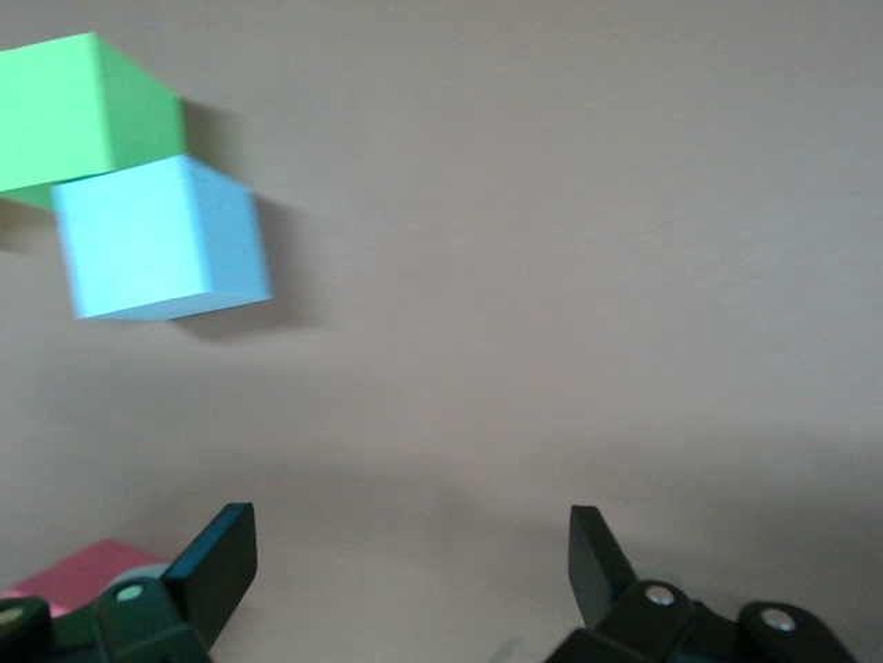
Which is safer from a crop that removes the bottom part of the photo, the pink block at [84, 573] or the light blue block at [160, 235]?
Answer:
the light blue block
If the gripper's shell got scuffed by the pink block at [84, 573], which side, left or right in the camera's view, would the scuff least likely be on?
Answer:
right
